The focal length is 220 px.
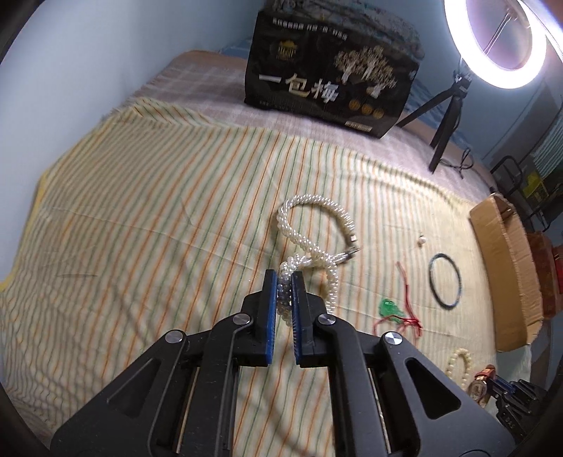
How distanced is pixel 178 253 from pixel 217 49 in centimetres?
62.6

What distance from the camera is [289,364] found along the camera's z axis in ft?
0.435

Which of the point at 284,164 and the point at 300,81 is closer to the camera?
the point at 284,164

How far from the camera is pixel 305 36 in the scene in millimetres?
198

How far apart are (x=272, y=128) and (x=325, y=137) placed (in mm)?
74

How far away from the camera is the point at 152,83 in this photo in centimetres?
27.3

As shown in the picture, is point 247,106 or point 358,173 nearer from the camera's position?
point 358,173

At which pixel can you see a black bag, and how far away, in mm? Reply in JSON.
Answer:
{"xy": [330, 70], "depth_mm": 237}

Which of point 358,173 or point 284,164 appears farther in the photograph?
point 358,173

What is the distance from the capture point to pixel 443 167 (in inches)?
13.74

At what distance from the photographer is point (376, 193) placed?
24.0 cm

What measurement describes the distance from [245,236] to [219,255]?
0.027 m

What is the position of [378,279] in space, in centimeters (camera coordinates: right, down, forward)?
(9.0, 5.4, 18.4)

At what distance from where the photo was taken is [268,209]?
19.5 centimetres

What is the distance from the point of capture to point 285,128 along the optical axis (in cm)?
26.7

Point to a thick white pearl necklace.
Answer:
(316, 224)

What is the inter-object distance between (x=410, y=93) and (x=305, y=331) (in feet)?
3.253

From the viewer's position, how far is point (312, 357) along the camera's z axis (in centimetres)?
6.3

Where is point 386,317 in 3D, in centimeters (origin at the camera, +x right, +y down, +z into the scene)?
(9.4, 8.7, 16.5)
